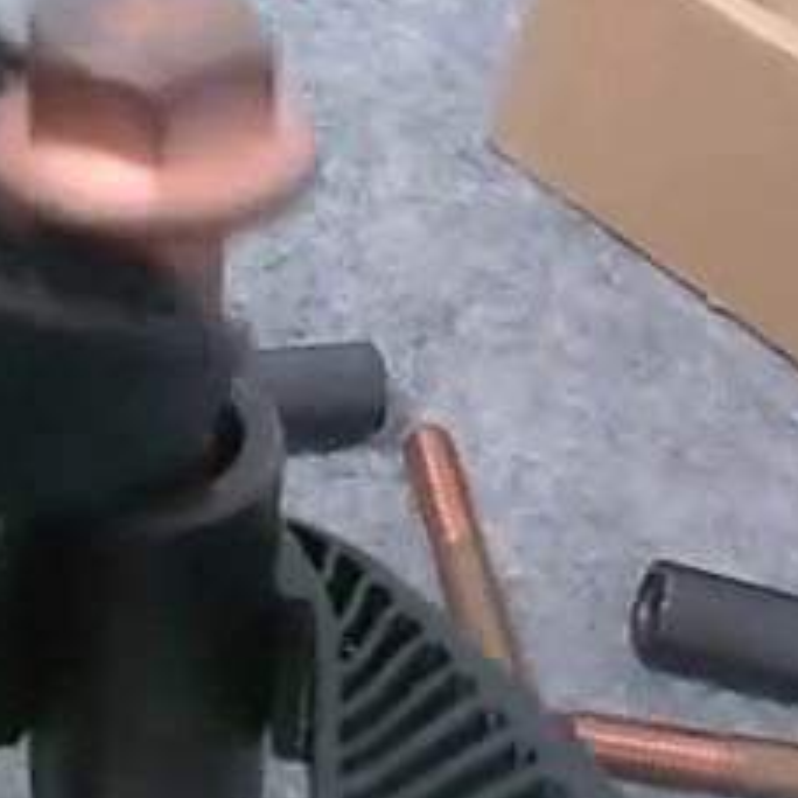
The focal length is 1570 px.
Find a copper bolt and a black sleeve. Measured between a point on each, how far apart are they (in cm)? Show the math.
Copper bolt: at (145, 120), depth ≈ 9.3 cm
Black sleeve: at (131, 617), depth ≈ 11.5 cm
Offset across the image ≈ 3.4 cm
Depth offset = 11.5 − 9.3 = 2.2 cm
Distance = √(offset across the image² + depth offset²) = √(3.4² + 2.2²) = 4.0 cm
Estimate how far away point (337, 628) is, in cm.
11.5
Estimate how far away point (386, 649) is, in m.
0.113
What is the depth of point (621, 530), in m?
0.307
